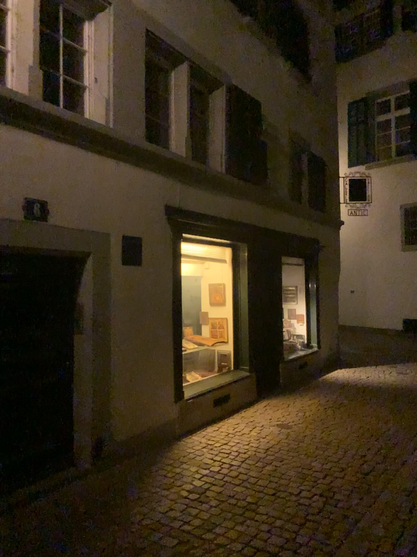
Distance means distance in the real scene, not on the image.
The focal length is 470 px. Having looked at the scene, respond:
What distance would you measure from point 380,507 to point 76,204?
132 inches

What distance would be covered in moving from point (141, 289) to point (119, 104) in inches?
69.9

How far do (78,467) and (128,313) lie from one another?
140cm

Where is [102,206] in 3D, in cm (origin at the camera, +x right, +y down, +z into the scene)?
(-94, -59, 416)

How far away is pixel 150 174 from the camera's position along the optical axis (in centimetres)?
473

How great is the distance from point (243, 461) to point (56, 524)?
1734 millimetres

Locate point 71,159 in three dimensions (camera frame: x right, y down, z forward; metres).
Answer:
(-1.13, -0.94, 3.87)

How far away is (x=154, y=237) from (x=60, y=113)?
1.53 m

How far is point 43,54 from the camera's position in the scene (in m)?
3.67

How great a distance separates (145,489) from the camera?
3.67m

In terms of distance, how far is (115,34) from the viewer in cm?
436

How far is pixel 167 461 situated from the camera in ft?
13.8

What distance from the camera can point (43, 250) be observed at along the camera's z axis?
12.0ft

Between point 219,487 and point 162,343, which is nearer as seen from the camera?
point 219,487

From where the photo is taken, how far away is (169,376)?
15.9ft

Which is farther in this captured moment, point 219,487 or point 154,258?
point 154,258

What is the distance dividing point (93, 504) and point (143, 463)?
31.1 inches

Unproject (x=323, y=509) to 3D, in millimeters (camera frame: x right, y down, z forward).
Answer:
(853, 1736, 3424)

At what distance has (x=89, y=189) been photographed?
13.2 feet

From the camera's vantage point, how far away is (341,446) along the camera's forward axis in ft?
15.3
